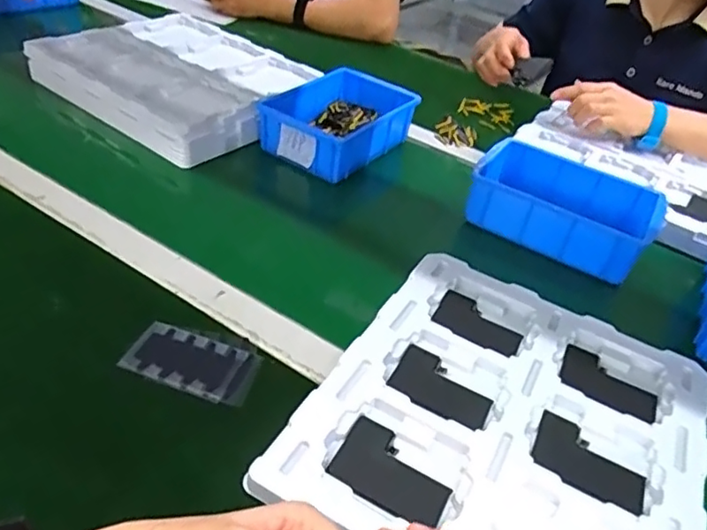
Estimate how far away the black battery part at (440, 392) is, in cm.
46.2
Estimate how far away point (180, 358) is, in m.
0.452
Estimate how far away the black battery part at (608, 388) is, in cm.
49.8
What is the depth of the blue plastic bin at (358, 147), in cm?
77.1
